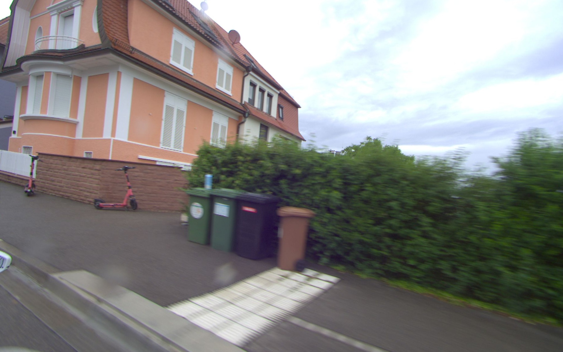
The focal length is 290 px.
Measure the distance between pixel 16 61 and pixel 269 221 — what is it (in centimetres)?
1560

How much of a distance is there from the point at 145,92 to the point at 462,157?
42.0ft

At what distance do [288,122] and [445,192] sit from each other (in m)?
21.7

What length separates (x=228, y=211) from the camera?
504 cm

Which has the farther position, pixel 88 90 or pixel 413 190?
pixel 88 90

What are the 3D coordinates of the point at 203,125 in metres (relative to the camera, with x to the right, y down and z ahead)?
(-4.45, -3.15, 16.32)

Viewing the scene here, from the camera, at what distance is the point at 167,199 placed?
9.21 metres

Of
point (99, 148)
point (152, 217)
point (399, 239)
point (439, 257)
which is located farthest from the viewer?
point (99, 148)

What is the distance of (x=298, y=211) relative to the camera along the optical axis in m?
4.46

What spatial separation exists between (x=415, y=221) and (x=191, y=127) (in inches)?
524

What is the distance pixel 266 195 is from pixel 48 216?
5.19 metres

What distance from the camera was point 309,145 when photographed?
5378 millimetres

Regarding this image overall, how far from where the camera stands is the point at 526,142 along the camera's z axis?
4.14 metres

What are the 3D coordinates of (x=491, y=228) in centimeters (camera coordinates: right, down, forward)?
(291, 60, 402)

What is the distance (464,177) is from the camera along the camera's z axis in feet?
14.5

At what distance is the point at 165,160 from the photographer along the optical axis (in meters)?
14.0

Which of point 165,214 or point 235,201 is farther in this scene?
point 165,214

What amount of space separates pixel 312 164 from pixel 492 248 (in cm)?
286

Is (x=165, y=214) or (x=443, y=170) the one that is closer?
(x=443, y=170)

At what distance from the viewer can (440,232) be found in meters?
4.47

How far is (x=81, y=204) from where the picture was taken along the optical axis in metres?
8.68

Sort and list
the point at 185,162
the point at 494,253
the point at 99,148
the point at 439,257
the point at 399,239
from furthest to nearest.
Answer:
the point at 185,162 > the point at 99,148 > the point at 399,239 > the point at 439,257 > the point at 494,253

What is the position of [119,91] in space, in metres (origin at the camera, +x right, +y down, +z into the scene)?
(-6.74, -3.66, 11.91)
